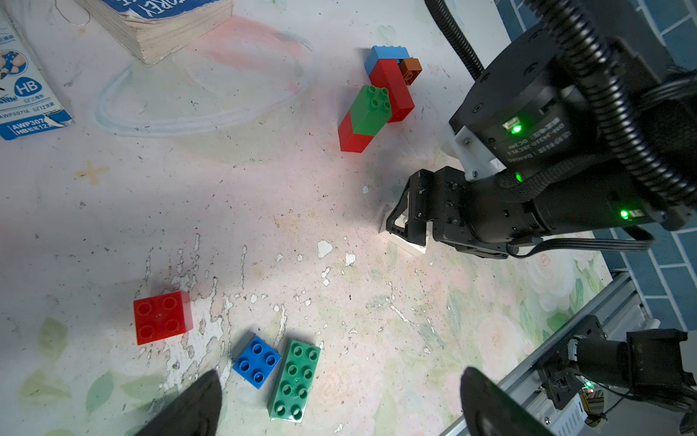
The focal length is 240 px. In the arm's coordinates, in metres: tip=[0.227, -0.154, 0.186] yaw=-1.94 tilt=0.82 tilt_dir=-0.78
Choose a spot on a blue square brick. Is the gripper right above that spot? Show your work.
Blue square brick: pixel (256, 363)
Going straight down, the gripper lands at: (272, 331)
Offset right in the picture ≈ -0.016 m
Offset up in the picture ≈ -0.023 m
Picture right, in the arm's axes = (cos(yaw), sin(yaw)) = (cos(-1.94), sin(-1.94)) = (-0.361, -0.933)
Picture up, in the arm's axes = (-sin(yaw), cos(yaw)) = (0.933, -0.361)
Move = offset right · picture right + offset up · picture up = -0.016 · (-0.361, -0.933) + (-0.023) · (0.933, -0.361) = (-0.016, 0.023) m
Target = tip + move = (0.227, -0.154) + (-0.016, 0.023) = (0.211, -0.131) m
Length of the move = √((-0.016)² + 0.023²) = 0.028 m
Lined up (within 0.02 m)? 0.028 ≥ 0.02, so no
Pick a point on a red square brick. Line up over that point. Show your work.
Red square brick: pixel (162, 317)
Going straight down, the gripper lands at: (272, 331)
Offset right in the picture ≈ -0.090 m
Offset up in the picture ≈ 0.016 m
Picture right, in the arm's axes = (cos(yaw), sin(yaw)) = (cos(-1.94), sin(-1.94)) = (-0.361, -0.933)
Picture up, in the arm's axes = (-sin(yaw), cos(yaw)) = (0.933, -0.361)
Move = offset right · picture right + offset up · picture up = -0.090 · (-0.361, -0.933) + 0.016 · (0.933, -0.361) = (0.047, 0.078) m
Target = tip + move = (0.227, -0.154) + (0.047, 0.078) = (0.274, -0.076) m
Length of the move = √(0.047² + 0.078²) = 0.091 m
Lined up before the move (within 0.02 m)? 0.091 ≥ 0.02, so no
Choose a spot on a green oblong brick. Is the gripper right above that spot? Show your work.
Green oblong brick: pixel (295, 379)
Going straight down, the gripper lands at: (272, 331)
Offset right in the picture ≈ 0.021 m
Offset up in the picture ≈ -0.040 m
Picture right, in the arm's axes = (cos(yaw), sin(yaw)) = (cos(-1.94), sin(-1.94)) = (-0.361, -0.933)
Picture up, in the arm's axes = (-sin(yaw), cos(yaw)) = (0.933, -0.361)
Move = offset right · picture right + offset up · picture up = 0.021 · (-0.361, -0.933) + (-0.040) · (0.933, -0.361) = (-0.045, -0.005) m
Target = tip + move = (0.227, -0.154) + (-0.045, -0.005) = (0.182, -0.159) m
Length of the move = √((-0.045)² + (-0.005)²) = 0.045 m
Lined up (within 0.02 m)? 0.045 ≥ 0.02, so no
